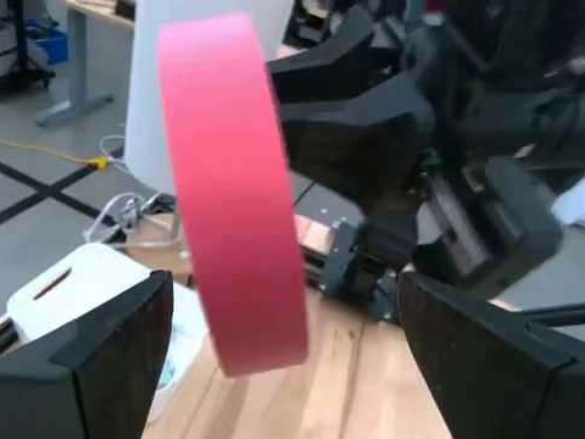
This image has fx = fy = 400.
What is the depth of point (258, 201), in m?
0.084
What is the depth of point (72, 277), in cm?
49.0
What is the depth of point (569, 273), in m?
2.583
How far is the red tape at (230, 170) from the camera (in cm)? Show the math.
True span ~ 2.4 cm
Edge pixels: (178, 204), (289, 186)
Span in the image = sqrt((289 - 178)**2 + (204 - 186)**2) = 112 px
Distance = focal length * true span / span in the image = 400 * 2.4 / 112 = 8.6 cm
